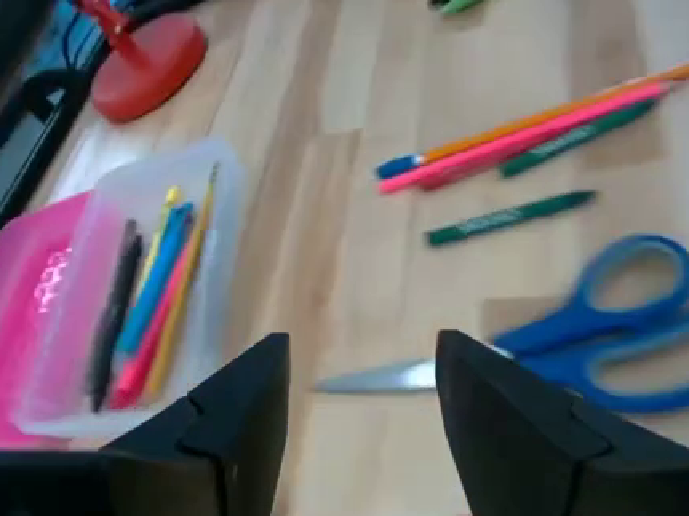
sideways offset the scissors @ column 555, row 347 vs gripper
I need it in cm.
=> 9.4 cm right
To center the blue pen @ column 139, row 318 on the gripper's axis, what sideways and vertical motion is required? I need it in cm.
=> 12.8 cm left, then 9.3 cm down
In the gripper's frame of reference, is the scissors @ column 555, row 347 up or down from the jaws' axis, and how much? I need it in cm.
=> 5.5 cm down
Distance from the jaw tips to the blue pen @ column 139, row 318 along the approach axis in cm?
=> roughly 21.2 cm
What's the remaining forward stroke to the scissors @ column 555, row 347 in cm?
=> roughly 10.4 cm
